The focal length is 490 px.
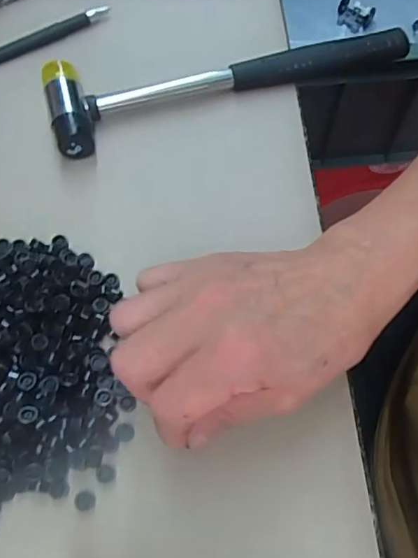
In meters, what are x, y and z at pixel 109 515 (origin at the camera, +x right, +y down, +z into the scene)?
(-0.048, 0.116, 0.237)

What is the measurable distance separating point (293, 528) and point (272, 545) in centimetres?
1.2

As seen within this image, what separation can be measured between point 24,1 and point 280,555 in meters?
0.408

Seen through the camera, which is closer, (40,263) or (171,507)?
(171,507)

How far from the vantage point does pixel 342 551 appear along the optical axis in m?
0.223

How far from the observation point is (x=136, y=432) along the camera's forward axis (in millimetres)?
253

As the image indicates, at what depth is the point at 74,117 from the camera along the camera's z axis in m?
0.311

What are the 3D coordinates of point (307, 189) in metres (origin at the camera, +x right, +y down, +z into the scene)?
(0.064, -0.057, 0.316)

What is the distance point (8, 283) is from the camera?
275 mm

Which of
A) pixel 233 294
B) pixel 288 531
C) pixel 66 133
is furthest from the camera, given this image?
pixel 66 133

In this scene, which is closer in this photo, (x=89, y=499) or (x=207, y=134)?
(x=89, y=499)

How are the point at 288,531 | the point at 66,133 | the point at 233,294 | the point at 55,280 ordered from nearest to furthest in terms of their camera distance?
the point at 233,294
the point at 288,531
the point at 55,280
the point at 66,133

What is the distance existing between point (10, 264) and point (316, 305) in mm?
174

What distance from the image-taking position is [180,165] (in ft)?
1.086

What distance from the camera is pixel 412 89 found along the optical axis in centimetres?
50.5

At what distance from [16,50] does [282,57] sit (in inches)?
7.29

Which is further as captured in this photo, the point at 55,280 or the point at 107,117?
the point at 107,117

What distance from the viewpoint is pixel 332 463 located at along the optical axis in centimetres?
24.4

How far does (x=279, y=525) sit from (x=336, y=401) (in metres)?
0.069

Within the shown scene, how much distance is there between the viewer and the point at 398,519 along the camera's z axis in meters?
0.295

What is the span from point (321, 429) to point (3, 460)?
0.526ft

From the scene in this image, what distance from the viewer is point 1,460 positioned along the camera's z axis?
9.51 inches

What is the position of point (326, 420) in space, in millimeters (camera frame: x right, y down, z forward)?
(63, 76, 254)
